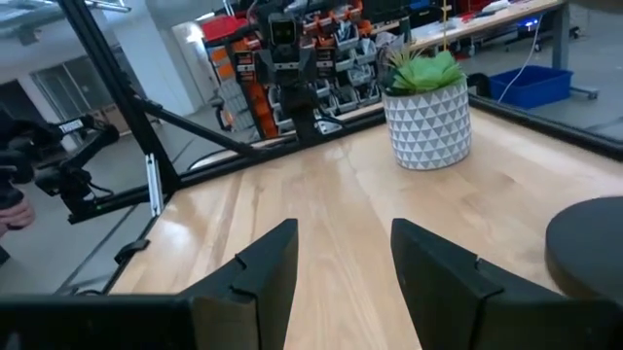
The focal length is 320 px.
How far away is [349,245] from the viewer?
0.407 metres

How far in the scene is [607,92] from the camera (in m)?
2.308

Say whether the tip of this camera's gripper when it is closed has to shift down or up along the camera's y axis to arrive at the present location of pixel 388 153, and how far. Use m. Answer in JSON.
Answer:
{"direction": "up", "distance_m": 0.066}

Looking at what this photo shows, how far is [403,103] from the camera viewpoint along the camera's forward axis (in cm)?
47.5

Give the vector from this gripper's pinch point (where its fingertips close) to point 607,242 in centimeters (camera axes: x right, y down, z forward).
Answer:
(23.9, 3.7, 15.9)

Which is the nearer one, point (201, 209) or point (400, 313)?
point (400, 313)

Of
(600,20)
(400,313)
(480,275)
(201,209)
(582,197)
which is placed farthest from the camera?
(600,20)

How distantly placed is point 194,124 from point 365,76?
70.74 inches

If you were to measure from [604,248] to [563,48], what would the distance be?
3.263 meters

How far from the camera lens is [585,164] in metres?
0.407

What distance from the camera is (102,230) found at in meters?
2.964

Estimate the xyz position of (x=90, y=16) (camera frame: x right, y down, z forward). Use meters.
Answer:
(-0.456, -0.328, 0.636)

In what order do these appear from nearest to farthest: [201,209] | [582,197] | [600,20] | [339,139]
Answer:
[582,197], [201,209], [339,139], [600,20]

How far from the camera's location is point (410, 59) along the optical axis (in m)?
0.485

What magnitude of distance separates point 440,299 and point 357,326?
25.4cm

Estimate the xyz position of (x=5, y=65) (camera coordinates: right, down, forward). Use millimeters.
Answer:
(-4486, -1625, 4569)

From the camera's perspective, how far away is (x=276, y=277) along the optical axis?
74 millimetres

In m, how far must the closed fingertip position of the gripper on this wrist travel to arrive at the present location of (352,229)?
0.331

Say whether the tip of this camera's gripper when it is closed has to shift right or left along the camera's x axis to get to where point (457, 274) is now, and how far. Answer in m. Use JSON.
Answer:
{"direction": "right", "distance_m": 0.020}

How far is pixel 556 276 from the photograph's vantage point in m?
0.274

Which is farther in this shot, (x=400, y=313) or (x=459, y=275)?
(x=400, y=313)

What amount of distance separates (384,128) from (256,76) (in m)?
0.322

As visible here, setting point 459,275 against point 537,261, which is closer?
point 459,275

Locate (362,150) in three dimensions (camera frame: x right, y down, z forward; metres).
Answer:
(0.099, -0.057, 0.660)

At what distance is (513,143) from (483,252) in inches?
10.16

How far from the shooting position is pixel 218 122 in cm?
417.9

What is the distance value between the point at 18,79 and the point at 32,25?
811 millimetres
